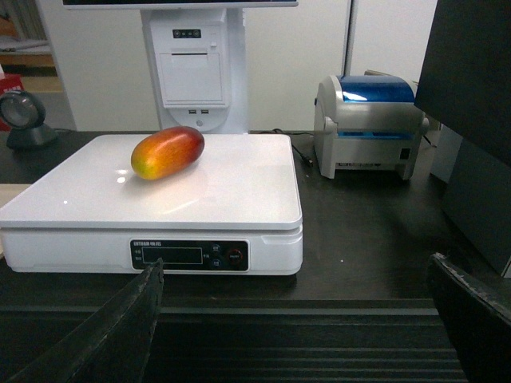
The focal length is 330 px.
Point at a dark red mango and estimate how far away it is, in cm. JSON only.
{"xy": [168, 152], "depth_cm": 41.0}
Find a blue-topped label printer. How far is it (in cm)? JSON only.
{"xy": [371, 124], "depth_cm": 57.1}
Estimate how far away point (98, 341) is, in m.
0.069
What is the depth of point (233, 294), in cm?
37.6
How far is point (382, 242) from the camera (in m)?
0.466
